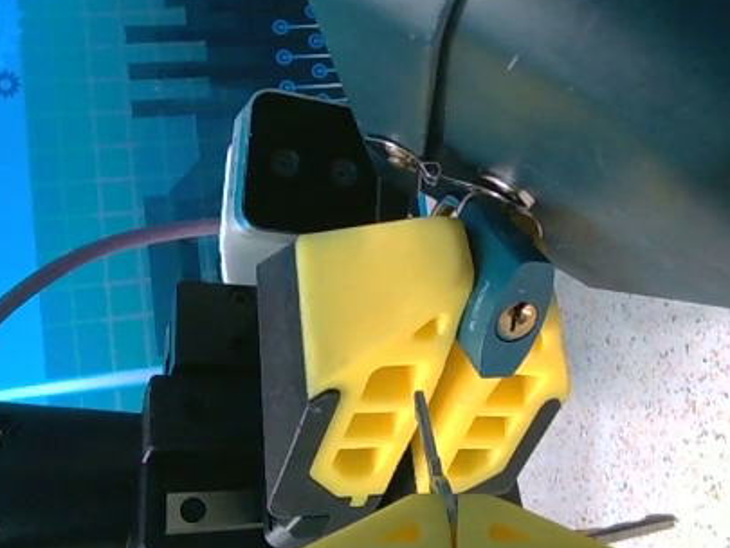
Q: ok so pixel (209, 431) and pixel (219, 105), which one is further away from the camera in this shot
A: pixel (219, 105)
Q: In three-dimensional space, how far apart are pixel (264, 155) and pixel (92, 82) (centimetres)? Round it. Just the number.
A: 68
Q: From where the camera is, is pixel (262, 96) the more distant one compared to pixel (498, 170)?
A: Yes.
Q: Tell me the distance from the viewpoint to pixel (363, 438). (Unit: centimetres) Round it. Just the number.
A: 14
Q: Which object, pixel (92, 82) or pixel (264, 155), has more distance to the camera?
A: pixel (92, 82)
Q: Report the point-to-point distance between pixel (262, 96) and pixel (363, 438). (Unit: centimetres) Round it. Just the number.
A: 11
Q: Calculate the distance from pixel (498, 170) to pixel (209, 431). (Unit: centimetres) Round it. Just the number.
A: 10
